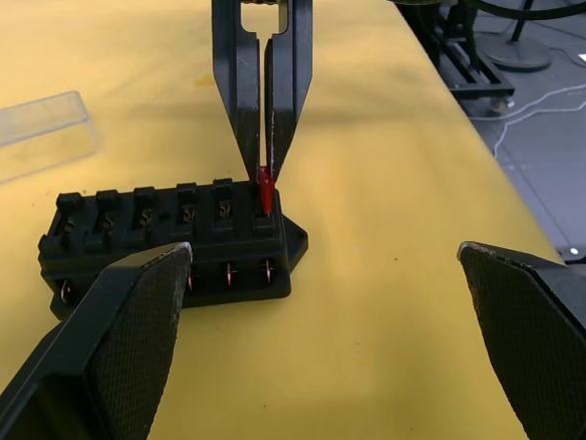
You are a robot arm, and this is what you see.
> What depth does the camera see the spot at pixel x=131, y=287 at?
6.9 cm
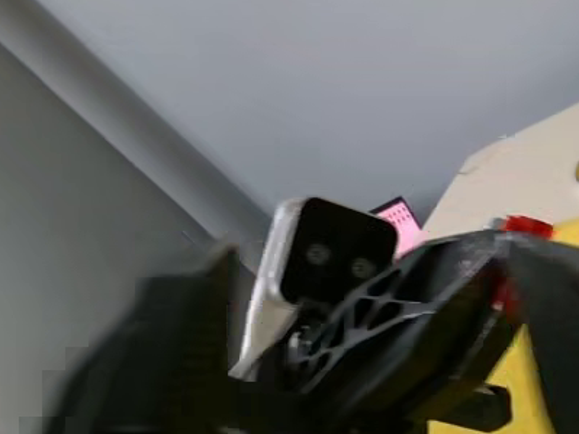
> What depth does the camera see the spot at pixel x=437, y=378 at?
11.5 cm
